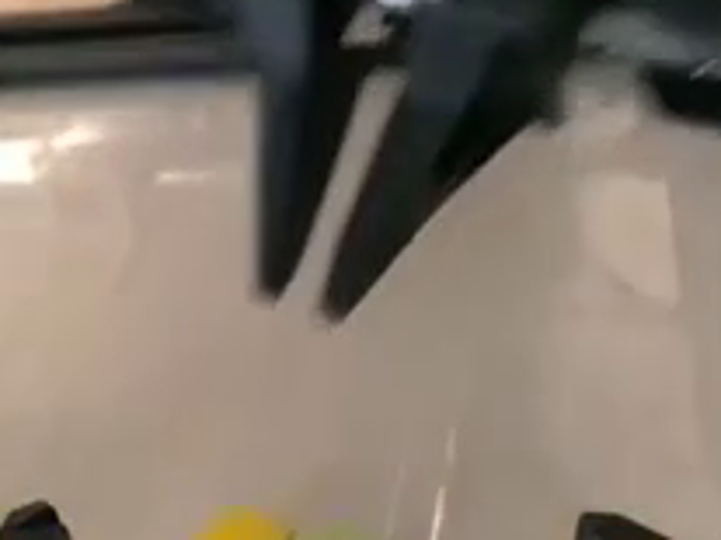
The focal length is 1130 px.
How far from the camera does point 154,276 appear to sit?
19.32 inches

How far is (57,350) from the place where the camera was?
457 mm

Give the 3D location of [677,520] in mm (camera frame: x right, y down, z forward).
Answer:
(95, 77, 351)

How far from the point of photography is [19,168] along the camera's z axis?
1.925ft

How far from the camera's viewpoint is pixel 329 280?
0.273 meters

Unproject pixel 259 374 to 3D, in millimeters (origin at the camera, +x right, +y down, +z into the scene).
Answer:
(-40, 40, 429)

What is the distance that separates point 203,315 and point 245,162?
0.395ft

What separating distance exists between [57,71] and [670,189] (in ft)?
1.183

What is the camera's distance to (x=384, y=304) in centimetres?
45.5

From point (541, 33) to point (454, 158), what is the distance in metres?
0.039

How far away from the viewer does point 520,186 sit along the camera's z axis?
0.513 metres

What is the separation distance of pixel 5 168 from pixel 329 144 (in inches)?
13.77

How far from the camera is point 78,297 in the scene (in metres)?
0.486

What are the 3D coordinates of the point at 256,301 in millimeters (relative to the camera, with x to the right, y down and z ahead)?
(-45, 13, 468)

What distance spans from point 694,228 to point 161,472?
23.6 centimetres

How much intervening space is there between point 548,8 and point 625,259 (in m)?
0.221

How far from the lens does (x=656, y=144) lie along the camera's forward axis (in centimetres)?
52.5

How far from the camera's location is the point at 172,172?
562 mm
